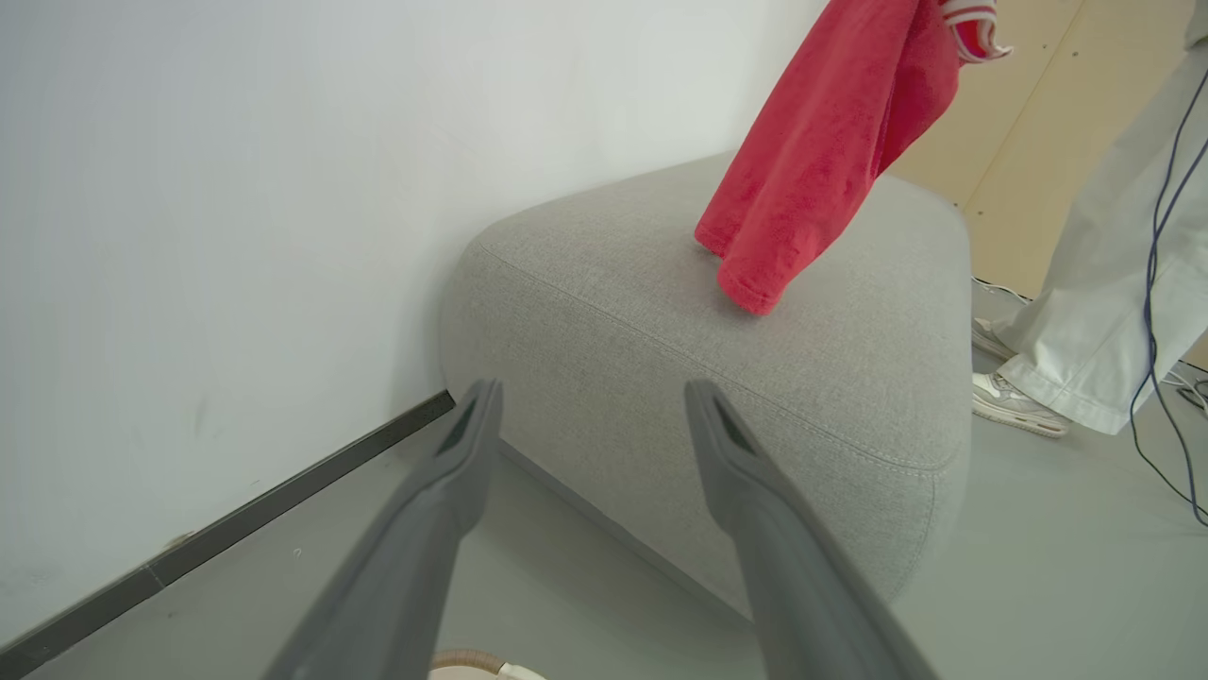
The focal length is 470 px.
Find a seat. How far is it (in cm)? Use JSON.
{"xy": [662, 312], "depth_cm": 41.4}
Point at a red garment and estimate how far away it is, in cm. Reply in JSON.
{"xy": [821, 141], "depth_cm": 32.4}
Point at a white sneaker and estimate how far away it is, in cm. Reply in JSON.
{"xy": [1014, 401], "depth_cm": 94.4}
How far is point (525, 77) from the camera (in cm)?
53.9
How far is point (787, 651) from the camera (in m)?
0.06
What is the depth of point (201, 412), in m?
0.42
